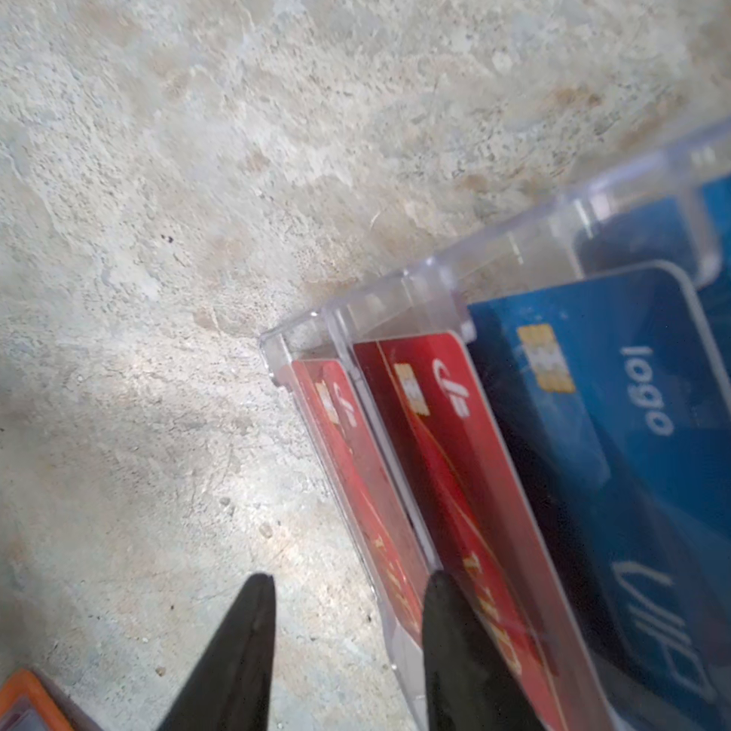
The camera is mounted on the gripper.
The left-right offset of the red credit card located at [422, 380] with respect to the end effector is 0.02 metres right.
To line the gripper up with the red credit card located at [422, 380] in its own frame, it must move 0.03 metres up.
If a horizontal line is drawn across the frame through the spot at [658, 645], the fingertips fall above it.
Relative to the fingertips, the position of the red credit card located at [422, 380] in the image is higher.
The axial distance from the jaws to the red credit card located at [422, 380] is 0.02 metres.
